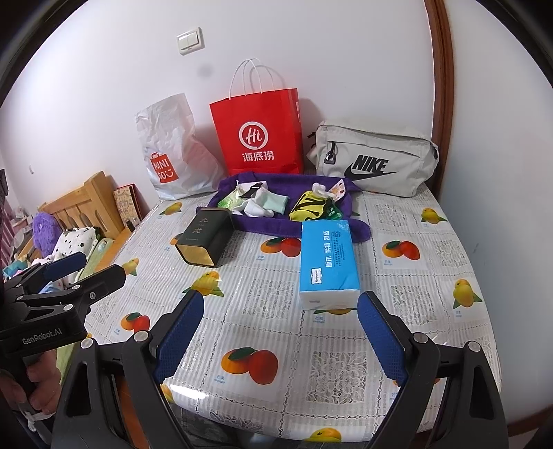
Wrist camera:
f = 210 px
1. Is the blue tissue pack too wide to grasp if the fingers open to 0.14 m?
a. Yes b. No
b
2. From the camera's point of view, does the purple cloth near column 292, row 186 need to move closer or farther to get to the blue tissue pack?
a. closer b. farther
a
3. Using the blue tissue pack as the anchor, which vertical direction in the image is the purple cloth near column 292, row 186? Choose up or down.
a. down b. up
b
